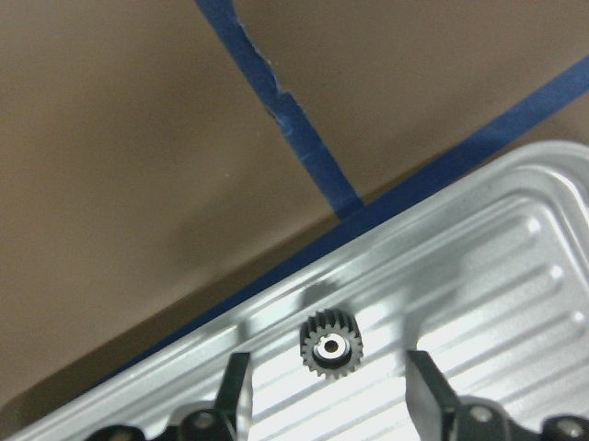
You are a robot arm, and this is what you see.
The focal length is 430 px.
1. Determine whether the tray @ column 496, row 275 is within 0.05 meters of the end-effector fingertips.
no
